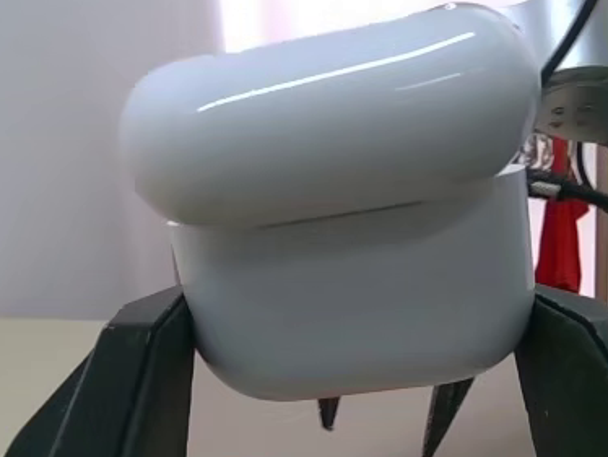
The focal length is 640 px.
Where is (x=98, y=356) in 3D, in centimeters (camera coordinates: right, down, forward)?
(-2.4, 1.5, 7.3)

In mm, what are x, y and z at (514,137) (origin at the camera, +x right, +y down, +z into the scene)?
(25, -11, 76)

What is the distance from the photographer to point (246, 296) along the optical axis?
0.088 m

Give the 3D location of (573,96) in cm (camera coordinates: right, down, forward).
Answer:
(12.7, -6.2, 30.9)

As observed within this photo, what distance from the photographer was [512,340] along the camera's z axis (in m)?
0.089

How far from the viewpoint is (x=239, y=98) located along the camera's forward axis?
0.246 feet

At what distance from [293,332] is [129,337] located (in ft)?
0.075

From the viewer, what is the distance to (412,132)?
7.4 centimetres

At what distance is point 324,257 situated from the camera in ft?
0.282

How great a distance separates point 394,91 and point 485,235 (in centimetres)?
2.4

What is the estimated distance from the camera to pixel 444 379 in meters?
0.091

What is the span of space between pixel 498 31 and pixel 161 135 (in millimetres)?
39

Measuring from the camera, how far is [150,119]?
2.96 inches

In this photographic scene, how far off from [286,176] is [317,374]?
31 mm

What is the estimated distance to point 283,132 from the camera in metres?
0.074

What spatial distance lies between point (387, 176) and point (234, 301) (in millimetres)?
28

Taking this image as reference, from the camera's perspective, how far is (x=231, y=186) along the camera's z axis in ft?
0.250
